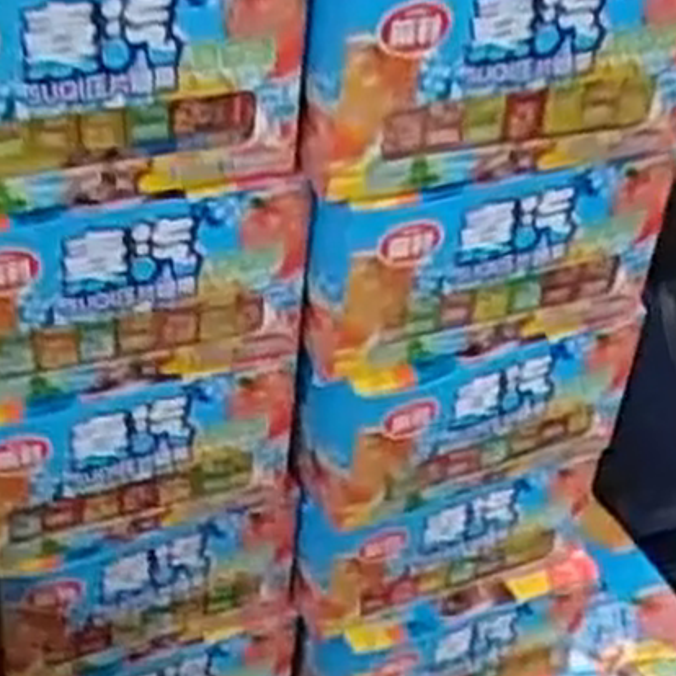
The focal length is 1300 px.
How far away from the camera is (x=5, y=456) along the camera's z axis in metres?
0.52

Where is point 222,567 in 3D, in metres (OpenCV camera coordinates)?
(-0.056, 0.111, 0.625)

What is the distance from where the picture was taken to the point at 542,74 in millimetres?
501

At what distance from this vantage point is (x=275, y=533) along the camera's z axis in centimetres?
62.8

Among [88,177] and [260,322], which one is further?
[260,322]

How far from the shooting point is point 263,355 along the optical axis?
21.92 inches

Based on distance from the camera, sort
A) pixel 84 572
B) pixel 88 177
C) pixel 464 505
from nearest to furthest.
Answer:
pixel 88 177 < pixel 84 572 < pixel 464 505

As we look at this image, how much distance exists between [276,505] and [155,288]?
0.15 meters

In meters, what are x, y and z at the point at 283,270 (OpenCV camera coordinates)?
(-0.023, -0.028, 0.534)

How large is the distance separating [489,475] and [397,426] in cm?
7.8

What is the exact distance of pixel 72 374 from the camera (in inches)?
20.49

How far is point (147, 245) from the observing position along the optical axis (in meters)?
0.50

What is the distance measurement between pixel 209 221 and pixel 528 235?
0.446 feet

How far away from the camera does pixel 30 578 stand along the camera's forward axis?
1.860 ft

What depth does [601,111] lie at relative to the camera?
0.52 m

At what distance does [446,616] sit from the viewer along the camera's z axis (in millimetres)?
689

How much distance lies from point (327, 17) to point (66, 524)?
9.65 inches

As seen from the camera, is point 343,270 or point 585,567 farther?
point 585,567

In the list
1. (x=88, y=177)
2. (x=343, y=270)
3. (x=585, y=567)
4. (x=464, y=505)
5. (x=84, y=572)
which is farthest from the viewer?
(x=585, y=567)

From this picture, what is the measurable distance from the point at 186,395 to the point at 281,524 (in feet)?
0.36

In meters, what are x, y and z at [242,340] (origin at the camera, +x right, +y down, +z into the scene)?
(-0.040, 0.001, 0.548)

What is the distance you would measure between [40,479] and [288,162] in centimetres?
16.7

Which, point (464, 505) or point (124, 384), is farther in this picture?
point (464, 505)
